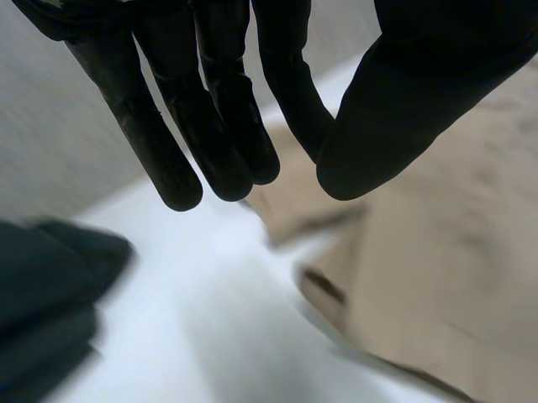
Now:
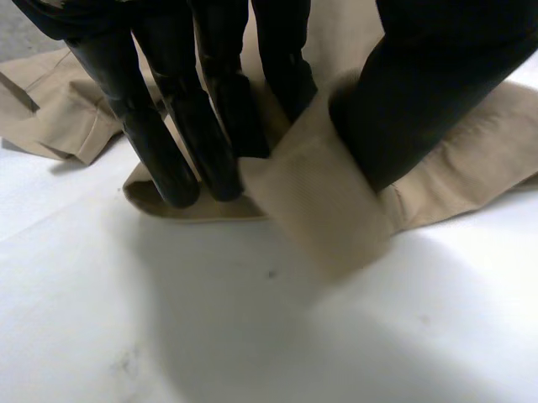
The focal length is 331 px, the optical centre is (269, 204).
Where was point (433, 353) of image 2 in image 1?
out of view
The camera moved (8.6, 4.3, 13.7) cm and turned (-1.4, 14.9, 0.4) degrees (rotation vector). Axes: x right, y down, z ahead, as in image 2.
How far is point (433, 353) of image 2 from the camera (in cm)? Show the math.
In image 1: out of view, so can't triangulate
Depth ≈ 19.1 cm
